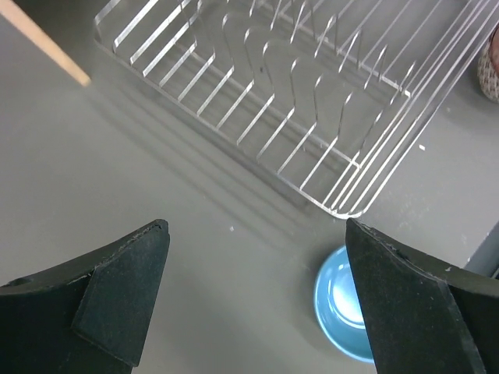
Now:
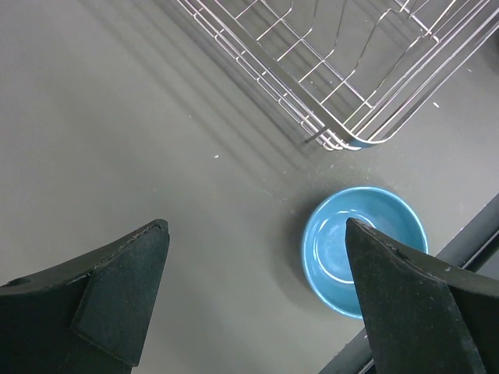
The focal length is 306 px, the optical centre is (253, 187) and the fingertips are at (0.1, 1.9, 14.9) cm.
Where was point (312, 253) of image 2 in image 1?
[325, 300]
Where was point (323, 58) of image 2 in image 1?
[308, 129]
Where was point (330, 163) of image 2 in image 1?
[332, 218]
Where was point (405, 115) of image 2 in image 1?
[393, 164]
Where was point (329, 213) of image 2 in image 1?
[337, 264]
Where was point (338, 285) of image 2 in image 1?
[352, 330]
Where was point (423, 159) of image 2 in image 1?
[419, 199]
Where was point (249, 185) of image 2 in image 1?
[262, 248]
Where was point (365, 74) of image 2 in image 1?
[349, 134]
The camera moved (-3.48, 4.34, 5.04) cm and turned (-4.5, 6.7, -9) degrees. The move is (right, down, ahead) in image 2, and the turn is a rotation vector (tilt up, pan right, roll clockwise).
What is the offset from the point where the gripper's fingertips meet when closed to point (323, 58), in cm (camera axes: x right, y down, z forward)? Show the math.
Match in image 1: (308, 129)
Lens distortion: small
Without the rotation = (308, 129) rotated by (4.5, -6.7, 9) degrees = (283, 111)
Shift in y = 111 − 58 = 53 px
Pixels from centre = 111 − 187 = -76 px
Depth = (focal length × move down − pixels from centre × move ahead) ÷ shift = (306 × 4.34 − (-76) × 5.04) ÷ 53 = (1328.04 − (-383.04)) ÷ 53 = 1711.08 ÷ 53 = 32.3 cm
Right of the camera ≈ 7.5 cm
Down from the camera ≈ -13.8 cm
Offset = (right, down, depth) − fingertips = (7.5, -13.8, 32.3) − (0.1, 1.9, 14.9) = (7.4, -15.7, 17.4) cm
Between the fingers? no
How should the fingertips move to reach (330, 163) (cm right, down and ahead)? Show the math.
Match in image 1: (332, 218)
Lens distortion: small
Without the rotation = (332, 218) rotated by (4.5, -6.7, 9) degrees = (291, 202)
Shift in x = 291 − 330 = -39 px
Pixels from centre = 291 − 253 = 38 px
Depth = (focal length × move right − pixels from centre × move ahead) ÷ shift = (306 × (-3.48) − 38 × 5.04) ÷ (-39) = (-1064.88 − 191.52) ÷ (-39) = -1256.4 ÷ (-39) = 32.2 cm
Right of the camera = (x − centre x) × depth ÷ focal length = (330 − 253) × 32.2 ÷ 306 = 8.1 cm
Down from the camera = (y − centre y) × depth ÷ focal length = (163 − 187) × 32.2 ÷ 306 = -2.5 cm
Offset = (right, down, depth) − fingertips = (8.1, -2.5, 32.2) − (0.1, 1.9, 14.9) = (8.0, -4.4, 17.3) cm
Between the fingers? no
